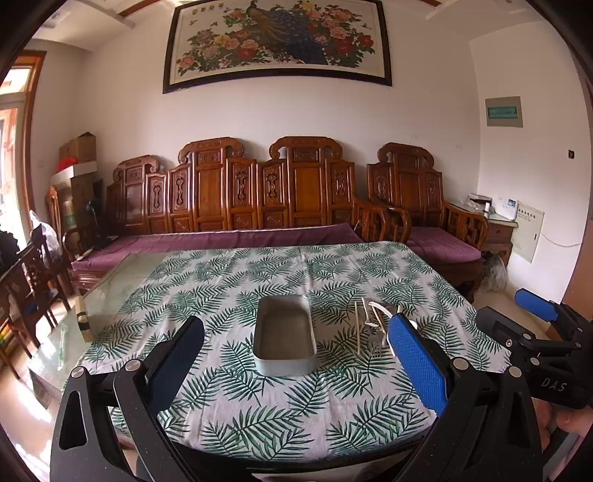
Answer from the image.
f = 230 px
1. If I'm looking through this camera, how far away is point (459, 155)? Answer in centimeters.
156.2
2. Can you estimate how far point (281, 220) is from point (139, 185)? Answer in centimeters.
122.4
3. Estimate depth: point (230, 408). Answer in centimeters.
32.4
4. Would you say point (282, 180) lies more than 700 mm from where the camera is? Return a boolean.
True
